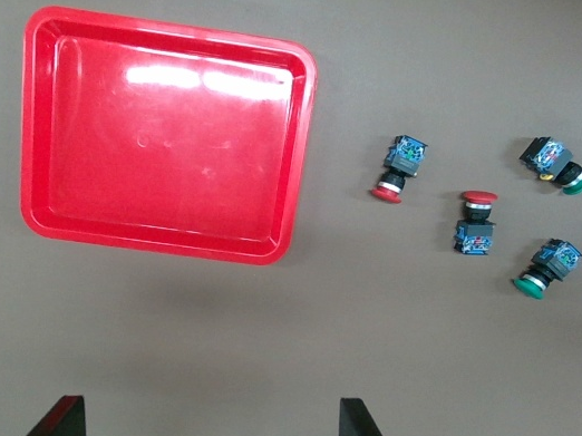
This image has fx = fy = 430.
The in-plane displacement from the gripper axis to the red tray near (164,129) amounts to 8.4cm to the left and 16.8cm up.
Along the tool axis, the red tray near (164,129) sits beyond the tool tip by 37.9cm.
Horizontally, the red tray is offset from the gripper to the left.
